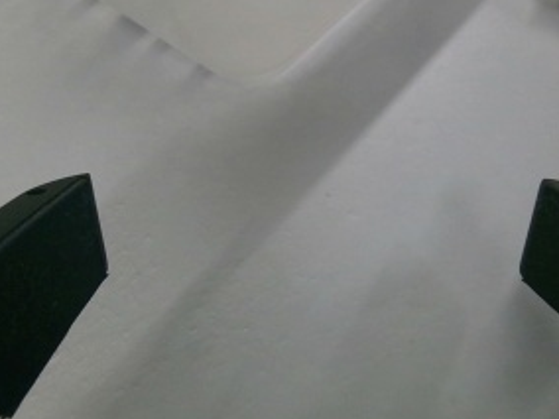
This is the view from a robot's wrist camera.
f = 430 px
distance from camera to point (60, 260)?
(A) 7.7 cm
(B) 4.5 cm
A
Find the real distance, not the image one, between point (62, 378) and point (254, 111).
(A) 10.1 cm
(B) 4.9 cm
A
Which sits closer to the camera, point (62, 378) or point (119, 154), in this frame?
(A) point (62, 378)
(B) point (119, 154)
A
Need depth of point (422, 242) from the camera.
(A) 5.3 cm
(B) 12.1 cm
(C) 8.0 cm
B
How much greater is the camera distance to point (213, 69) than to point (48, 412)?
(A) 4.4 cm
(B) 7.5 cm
A
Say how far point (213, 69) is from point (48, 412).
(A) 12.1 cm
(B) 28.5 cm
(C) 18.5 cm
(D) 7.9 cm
A
